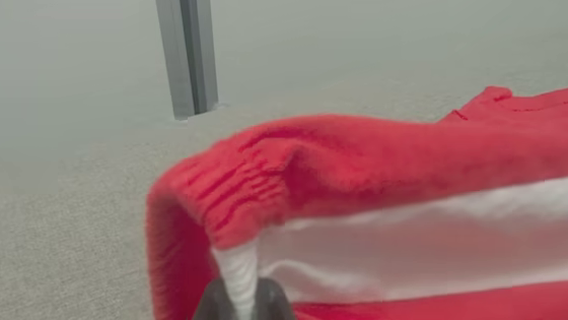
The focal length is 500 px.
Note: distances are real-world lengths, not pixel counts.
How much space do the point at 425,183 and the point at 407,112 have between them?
0.816ft

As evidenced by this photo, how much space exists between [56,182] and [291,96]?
0.628 ft

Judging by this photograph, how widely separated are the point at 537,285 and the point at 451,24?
2.580ft

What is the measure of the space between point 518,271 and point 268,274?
0.08 m

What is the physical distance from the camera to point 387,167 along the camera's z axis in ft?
0.38

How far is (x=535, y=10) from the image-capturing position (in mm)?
947

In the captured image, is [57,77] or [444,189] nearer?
[444,189]

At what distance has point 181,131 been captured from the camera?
0.36 m

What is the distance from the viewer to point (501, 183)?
0.13 metres

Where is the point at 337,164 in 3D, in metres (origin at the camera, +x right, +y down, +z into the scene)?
(0.012, 0.001, 0.113)

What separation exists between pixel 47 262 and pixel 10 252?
0.02 metres

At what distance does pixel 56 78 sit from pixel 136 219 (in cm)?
40.4

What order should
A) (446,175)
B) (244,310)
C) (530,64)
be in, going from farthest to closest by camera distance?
(530,64)
(446,175)
(244,310)

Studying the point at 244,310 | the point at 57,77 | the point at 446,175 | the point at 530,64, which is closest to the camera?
the point at 244,310

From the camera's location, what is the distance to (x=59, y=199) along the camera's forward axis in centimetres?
27.3

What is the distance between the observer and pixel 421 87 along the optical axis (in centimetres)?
41.1

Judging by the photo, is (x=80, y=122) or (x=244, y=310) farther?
(x=80, y=122)

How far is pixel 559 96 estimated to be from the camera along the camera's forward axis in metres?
0.31

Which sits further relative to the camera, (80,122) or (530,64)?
(80,122)

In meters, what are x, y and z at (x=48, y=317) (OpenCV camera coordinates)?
(-0.096, 0.063, 0.188)

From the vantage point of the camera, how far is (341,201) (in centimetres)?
11.4

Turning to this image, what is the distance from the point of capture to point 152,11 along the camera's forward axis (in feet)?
2.02

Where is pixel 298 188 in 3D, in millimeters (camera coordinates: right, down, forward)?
(3, 6, 109)
